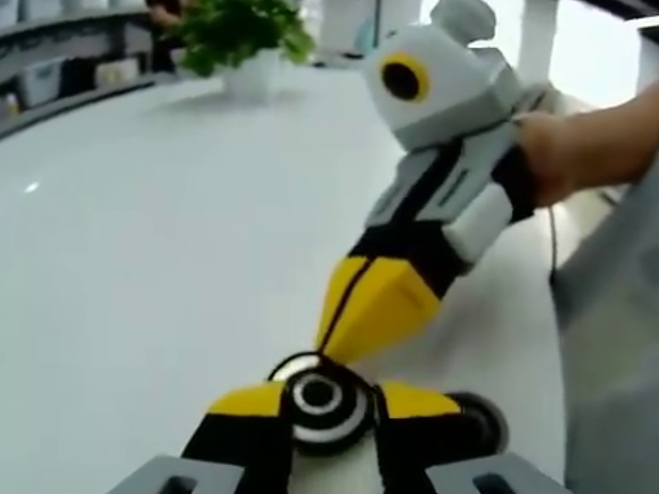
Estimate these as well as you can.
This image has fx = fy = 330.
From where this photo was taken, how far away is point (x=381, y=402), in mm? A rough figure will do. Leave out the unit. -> 97
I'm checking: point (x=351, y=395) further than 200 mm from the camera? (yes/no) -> no
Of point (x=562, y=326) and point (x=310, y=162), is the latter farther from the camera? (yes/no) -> yes
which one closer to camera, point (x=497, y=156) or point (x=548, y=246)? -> point (x=497, y=156)
